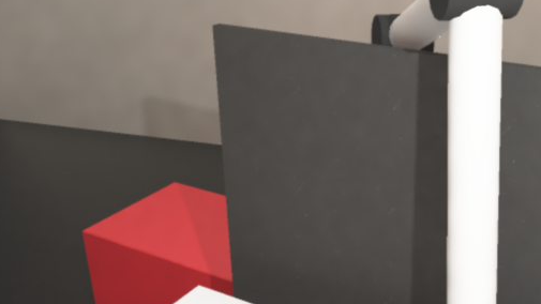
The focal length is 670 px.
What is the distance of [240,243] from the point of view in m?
1.434

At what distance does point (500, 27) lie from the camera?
83.2 cm

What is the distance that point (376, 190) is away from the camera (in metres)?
1.188

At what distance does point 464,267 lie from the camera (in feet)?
2.888

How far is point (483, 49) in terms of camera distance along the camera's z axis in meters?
0.823

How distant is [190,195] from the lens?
7.743ft

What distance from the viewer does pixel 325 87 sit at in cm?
117.9

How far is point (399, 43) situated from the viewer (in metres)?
1.151

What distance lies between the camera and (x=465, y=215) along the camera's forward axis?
0.867 m
